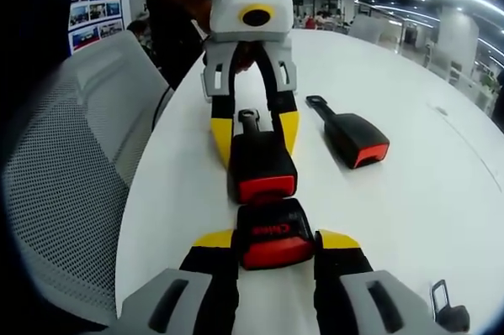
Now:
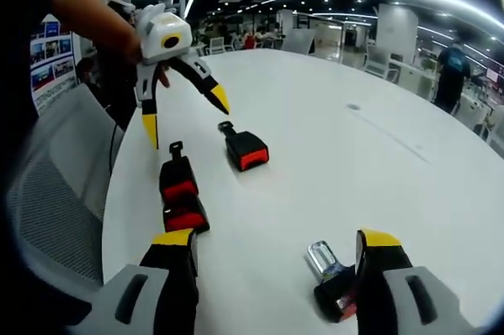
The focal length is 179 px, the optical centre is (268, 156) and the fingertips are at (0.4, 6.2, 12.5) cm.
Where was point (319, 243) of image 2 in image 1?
[440, 283]
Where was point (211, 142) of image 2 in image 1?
[300, 117]
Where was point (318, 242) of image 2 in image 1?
[440, 281]
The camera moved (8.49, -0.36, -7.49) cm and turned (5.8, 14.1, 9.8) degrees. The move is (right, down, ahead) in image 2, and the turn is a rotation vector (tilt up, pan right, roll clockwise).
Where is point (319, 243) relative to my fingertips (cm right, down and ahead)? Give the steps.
In image 1: (440, 283)
Lens distortion: too large to triangulate
Depth by eye ≈ 16.5 cm
Right of the camera ≈ 5.3 cm
Down from the camera ≈ 9.2 cm
Offset = (right, down, depth) - fingertips = (5.3, 9.2, 16.5) - (0.4, 6.2, 12.5) = (4.9, 3.0, 4.0) cm
Is that point where the fingertips would close? no
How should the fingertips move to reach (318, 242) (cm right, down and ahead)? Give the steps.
In image 1: (440, 281)
Lens distortion: too large to triangulate
Depth by eye ≈ 16.5 cm
Right of the camera ≈ 5.2 cm
Down from the camera ≈ 8.9 cm
Offset = (right, down, depth) - fingertips = (5.2, 8.9, 16.5) - (0.4, 6.2, 12.5) = (4.8, 2.7, 4.0) cm
Is that point where the fingertips would close? no
